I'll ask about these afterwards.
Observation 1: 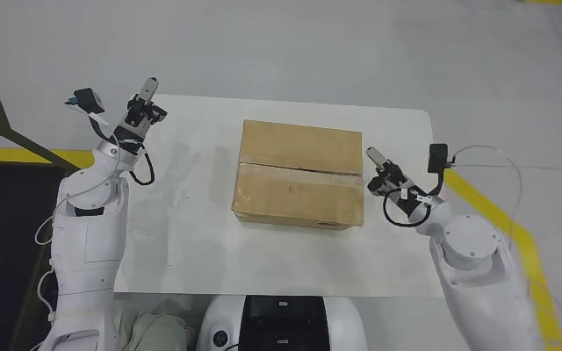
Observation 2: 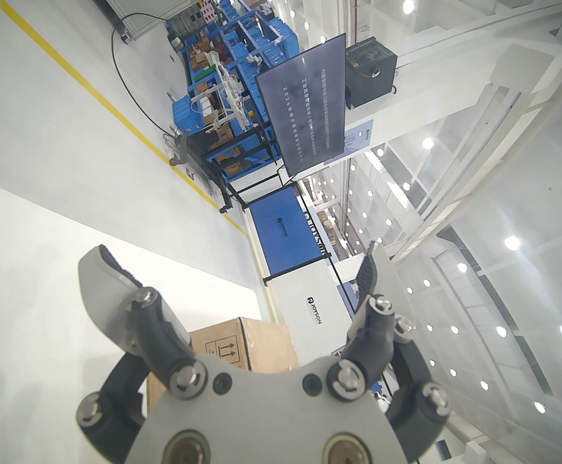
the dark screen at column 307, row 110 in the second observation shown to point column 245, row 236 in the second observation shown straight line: 2.01 metres
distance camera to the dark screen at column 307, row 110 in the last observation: 2.08 metres
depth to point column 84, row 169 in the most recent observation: 1.07 metres
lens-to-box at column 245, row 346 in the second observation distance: 0.27 metres
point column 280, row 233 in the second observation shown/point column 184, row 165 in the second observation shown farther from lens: Point column 280, row 233 in the second observation shown
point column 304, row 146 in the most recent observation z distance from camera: 2.47 metres
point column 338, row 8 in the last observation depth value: 3.59 metres
